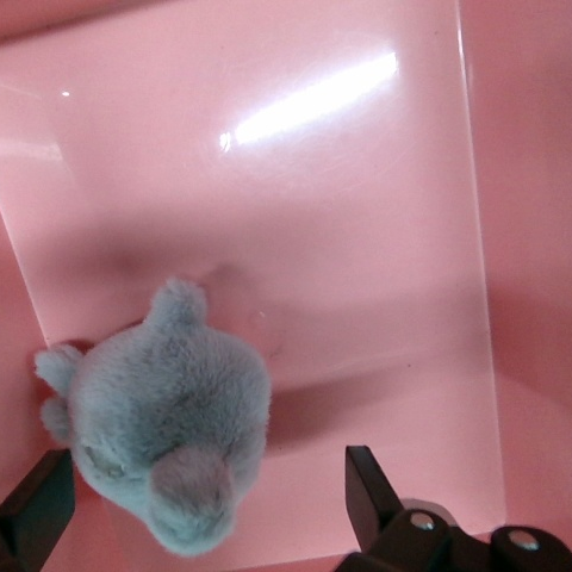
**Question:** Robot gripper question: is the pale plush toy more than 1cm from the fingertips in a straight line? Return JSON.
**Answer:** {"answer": true}

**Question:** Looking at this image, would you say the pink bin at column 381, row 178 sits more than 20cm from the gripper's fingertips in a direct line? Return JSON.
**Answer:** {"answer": false}

